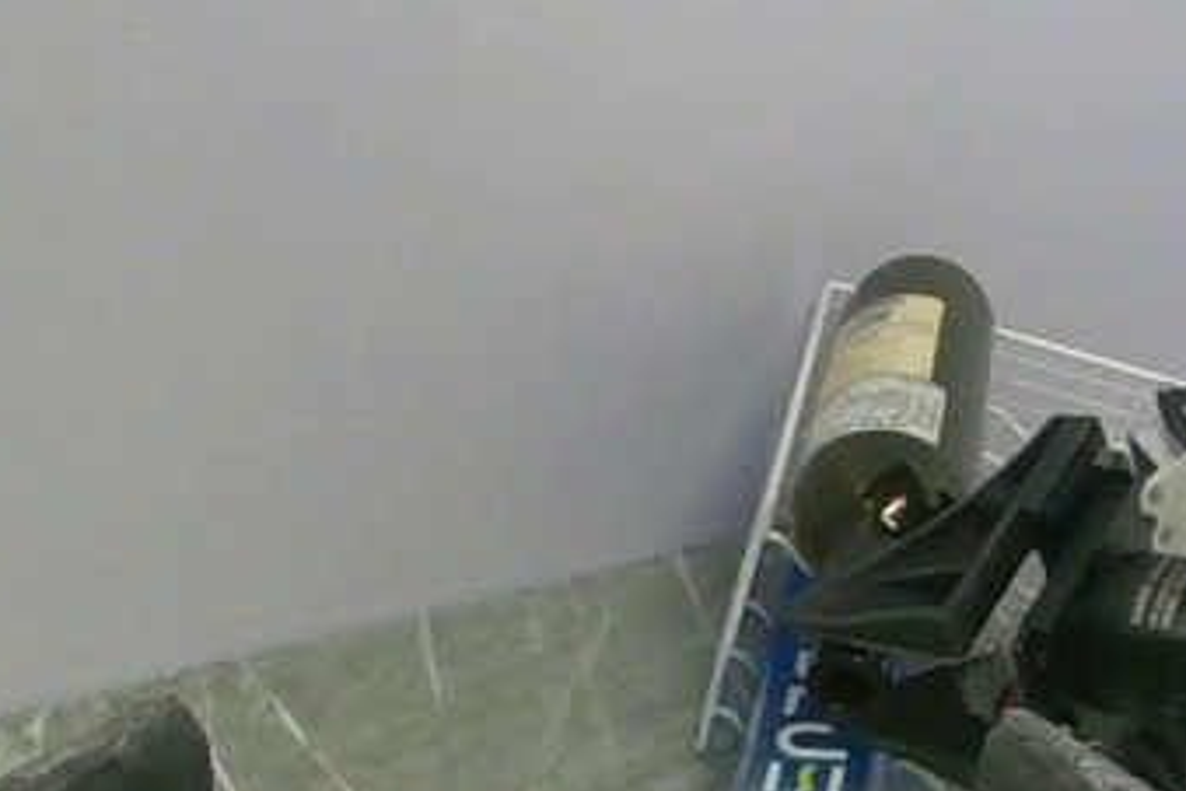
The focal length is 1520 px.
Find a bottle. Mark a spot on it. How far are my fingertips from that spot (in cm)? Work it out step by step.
Where the fingertips would meet: at (588, 736), depth ≈ 14.9 cm
Bottle: at (897, 407), depth ≈ 61.3 cm
Forward = object depth - fingertip depth = 61.3 - 14.9 = 46.4 cm
Right of the fingertips ≈ 10.6 cm
Down from the fingertips ≈ -7.9 cm
Distance = sqrt(forward^2 + right^2 + down^2) = sqrt(46.4^2 + 10.6^2 + (-7.9)^2) = 48.2 cm
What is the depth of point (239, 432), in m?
0.62
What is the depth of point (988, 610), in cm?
48.1
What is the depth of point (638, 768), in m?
0.68
